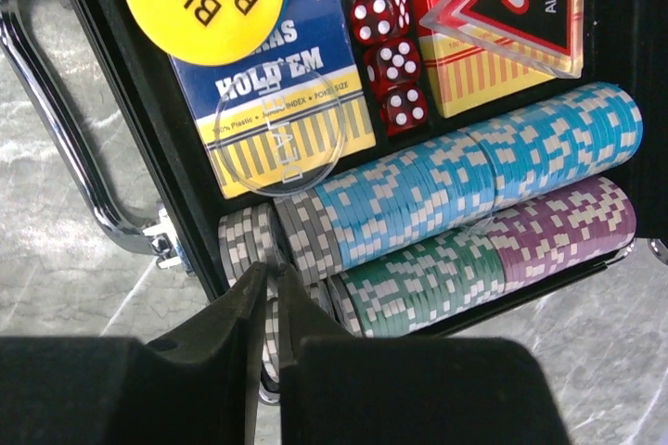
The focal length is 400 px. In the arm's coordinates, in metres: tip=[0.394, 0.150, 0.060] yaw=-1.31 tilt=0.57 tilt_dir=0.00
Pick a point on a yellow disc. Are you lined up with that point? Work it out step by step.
Yellow disc: at (209, 31)
Going straight down, the gripper lands at: (257, 225)
Offset right in the picture ≈ -0.019 m
Offset up in the picture ≈ 0.082 m
Picture right, in the arm's axes = (cos(yaw), sin(yaw)) = (cos(-1.31), sin(-1.31)) = (0.258, -0.966)
Picture up, in the arm's axes = (-sin(yaw), cos(yaw)) = (0.966, 0.258)
Move = offset right × picture right + offset up × picture up = -0.019 × (0.258, -0.966) + 0.082 × (0.966, 0.258) = (0.074, 0.040) m
New position = tip + move = (0.394, 0.150) + (0.074, 0.040) = (0.468, 0.190) m
Distance to move = √(0.074² + 0.040²) = 0.084 m
Lined up (within 0.02 m)? 0.084 ≥ 0.02, so no
